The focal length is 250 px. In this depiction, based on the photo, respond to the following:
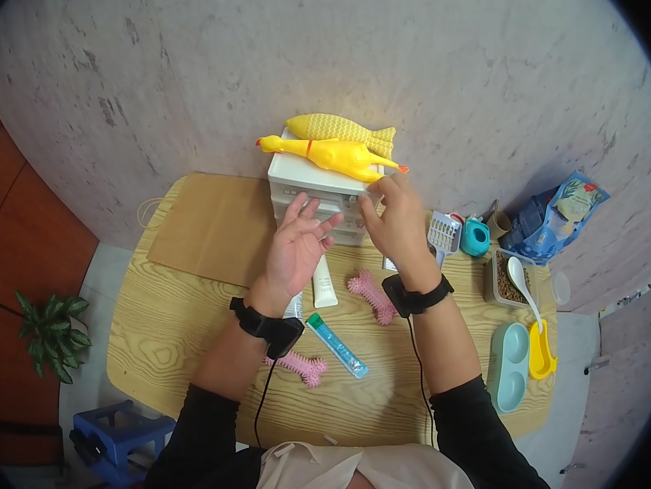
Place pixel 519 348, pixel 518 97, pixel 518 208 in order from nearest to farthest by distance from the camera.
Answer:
pixel 518 97
pixel 519 348
pixel 518 208

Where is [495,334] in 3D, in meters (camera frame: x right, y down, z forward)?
(0.403, 0.212, 0.462)

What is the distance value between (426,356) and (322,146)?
14.15 inches

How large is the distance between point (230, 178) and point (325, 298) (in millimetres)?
379

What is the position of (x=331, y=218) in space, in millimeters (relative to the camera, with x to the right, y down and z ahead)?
(10, -41, 396)

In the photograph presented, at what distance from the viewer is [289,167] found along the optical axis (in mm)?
399

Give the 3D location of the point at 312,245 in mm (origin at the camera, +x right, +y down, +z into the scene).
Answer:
(-20, 2, 392)

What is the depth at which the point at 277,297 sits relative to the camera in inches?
13.47

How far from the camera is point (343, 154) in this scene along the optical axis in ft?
1.220

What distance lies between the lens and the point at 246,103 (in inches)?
16.09

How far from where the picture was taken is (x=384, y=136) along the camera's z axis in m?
0.422

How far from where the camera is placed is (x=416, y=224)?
1.078 feet

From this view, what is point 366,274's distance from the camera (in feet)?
1.606

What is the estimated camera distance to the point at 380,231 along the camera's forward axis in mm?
336

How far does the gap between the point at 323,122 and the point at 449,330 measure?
1.269 feet

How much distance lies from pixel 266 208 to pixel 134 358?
47.1cm

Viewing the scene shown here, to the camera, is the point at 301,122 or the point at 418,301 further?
the point at 301,122

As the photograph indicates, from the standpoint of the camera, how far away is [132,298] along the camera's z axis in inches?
17.69

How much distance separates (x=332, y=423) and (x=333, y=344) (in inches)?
6.34

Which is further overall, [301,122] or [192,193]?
[192,193]

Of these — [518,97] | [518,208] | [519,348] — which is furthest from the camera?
[518,208]

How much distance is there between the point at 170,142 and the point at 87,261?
4.820 ft

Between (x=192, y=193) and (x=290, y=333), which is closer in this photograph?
(x=290, y=333)
